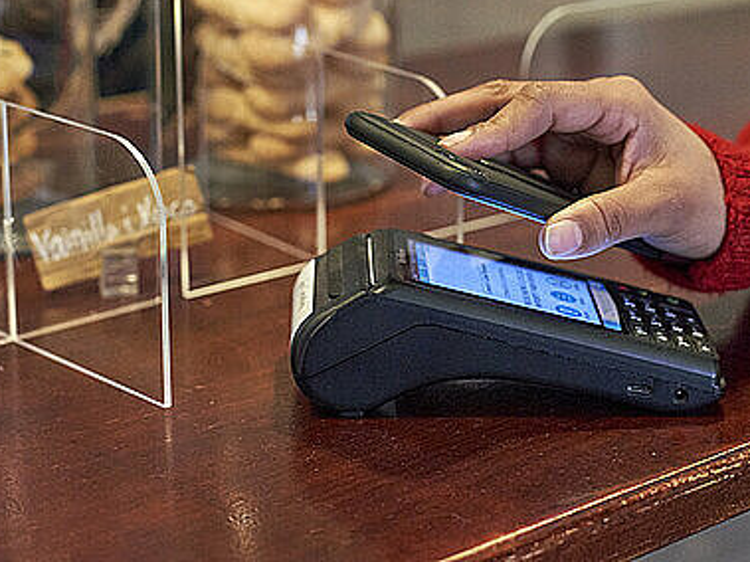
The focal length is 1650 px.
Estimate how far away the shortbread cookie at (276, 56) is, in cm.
97.7
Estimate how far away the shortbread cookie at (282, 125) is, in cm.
99.2
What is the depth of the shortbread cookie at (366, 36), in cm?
102.0
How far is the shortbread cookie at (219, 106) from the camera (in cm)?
99.2
